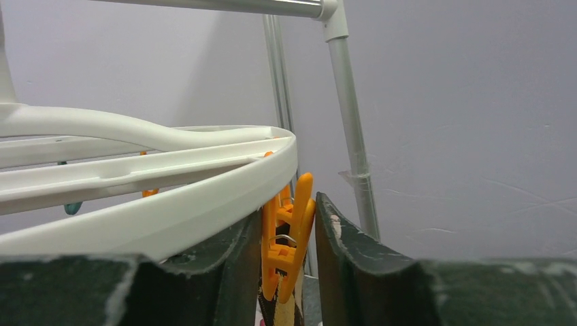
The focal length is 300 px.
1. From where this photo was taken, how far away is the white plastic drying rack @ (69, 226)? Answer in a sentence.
The white plastic drying rack @ (69, 226) is at a depth of 6.3cm.
